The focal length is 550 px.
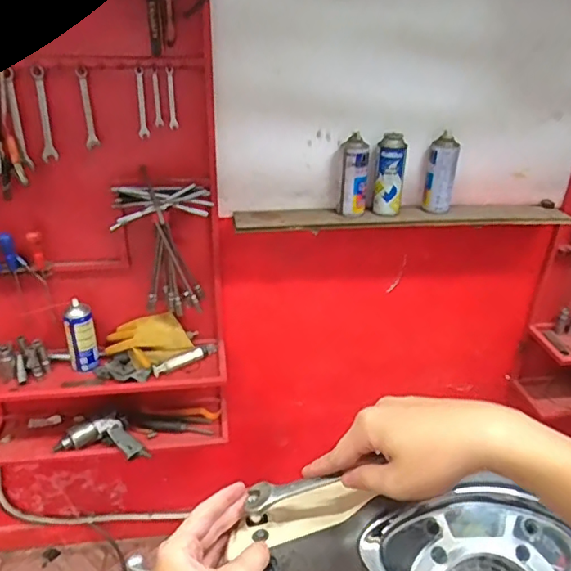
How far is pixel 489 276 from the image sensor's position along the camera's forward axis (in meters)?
1.446

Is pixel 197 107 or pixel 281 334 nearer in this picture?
pixel 197 107

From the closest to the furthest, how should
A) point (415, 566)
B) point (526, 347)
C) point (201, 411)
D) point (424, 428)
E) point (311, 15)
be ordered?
1. point (424, 428)
2. point (415, 566)
3. point (311, 15)
4. point (201, 411)
5. point (526, 347)

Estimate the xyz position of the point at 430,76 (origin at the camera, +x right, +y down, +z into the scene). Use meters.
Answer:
(0.306, -0.440, 1.168)

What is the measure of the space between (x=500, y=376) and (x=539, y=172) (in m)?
0.614

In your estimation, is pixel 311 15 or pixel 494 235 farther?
pixel 494 235

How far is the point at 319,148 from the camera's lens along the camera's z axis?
1.229m

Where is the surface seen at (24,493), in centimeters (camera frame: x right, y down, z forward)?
(-74.0, 59.0, 156.8)

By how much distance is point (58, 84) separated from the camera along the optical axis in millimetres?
1062

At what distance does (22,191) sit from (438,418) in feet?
3.374

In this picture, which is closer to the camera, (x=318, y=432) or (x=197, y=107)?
(x=197, y=107)

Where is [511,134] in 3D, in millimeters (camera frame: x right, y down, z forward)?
(529, -353, 1298)

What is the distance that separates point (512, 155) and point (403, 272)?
375 mm

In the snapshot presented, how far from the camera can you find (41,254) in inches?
48.07

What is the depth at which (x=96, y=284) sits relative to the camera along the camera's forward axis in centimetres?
137.8

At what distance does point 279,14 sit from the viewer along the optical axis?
1080 millimetres

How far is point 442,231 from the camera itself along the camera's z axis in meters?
1.327

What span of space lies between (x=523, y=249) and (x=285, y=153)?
2.147ft

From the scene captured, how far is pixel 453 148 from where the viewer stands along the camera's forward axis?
1.233 m

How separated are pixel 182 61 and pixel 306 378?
916 mm

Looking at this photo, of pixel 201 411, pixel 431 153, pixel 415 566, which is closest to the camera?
pixel 415 566

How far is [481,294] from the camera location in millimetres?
1477

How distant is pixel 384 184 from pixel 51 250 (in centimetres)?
75.4
